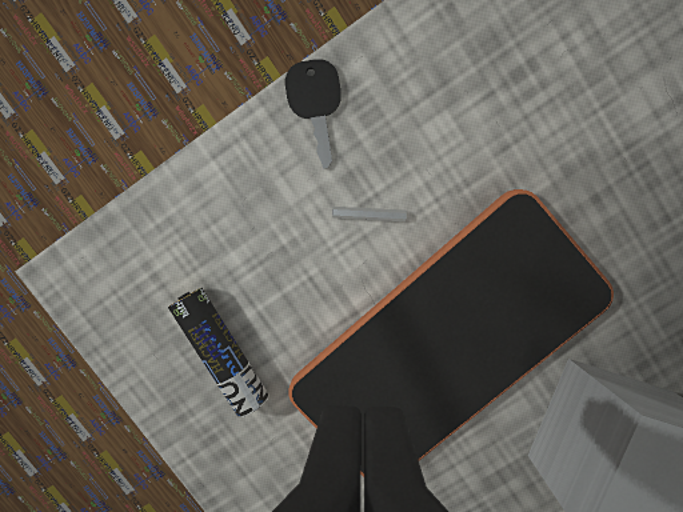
the phone located at (462, 324) observed depth - 0.212 metres
the key located at (315, 99) z distance from camera - 0.203 metres
distance point (471, 2) to the key located at (315, 99) - 0.084 metres
range the battery located at (219, 352) to the block located at (611, 443) - 0.174 metres
farther object (the battery located at (219, 352) | point (259, 52)) - point (259, 52)
the block located at (611, 443) distance to camera - 0.176 metres
